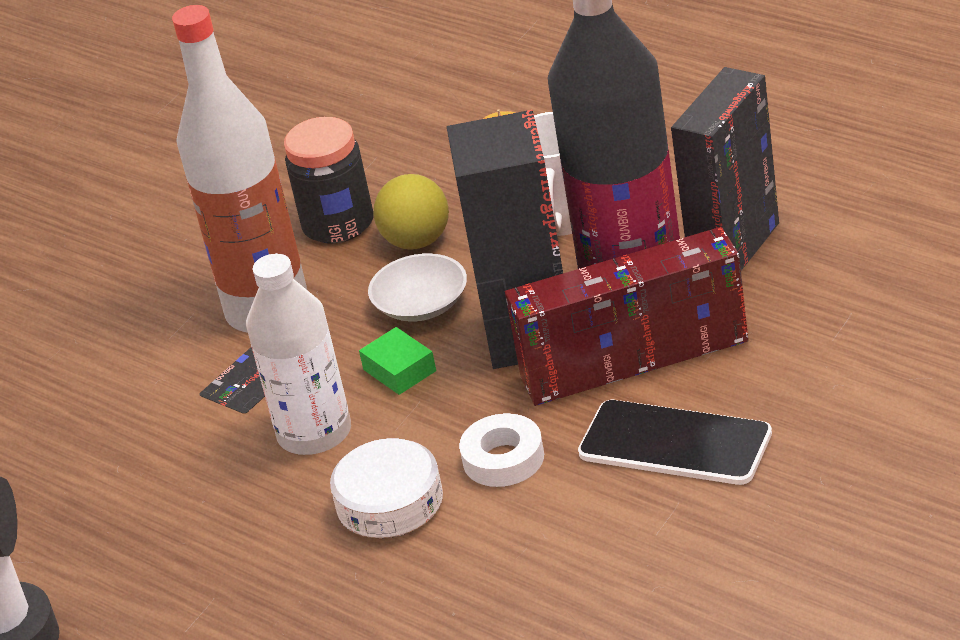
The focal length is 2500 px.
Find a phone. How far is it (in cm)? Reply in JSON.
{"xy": [676, 441], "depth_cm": 196.3}
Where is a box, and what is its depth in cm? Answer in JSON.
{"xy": [728, 162], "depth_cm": 205.8}
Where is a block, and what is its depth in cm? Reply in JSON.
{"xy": [397, 360], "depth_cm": 207.3}
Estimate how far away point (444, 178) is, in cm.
230.4
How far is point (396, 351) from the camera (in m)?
2.08
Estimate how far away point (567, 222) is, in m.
2.20
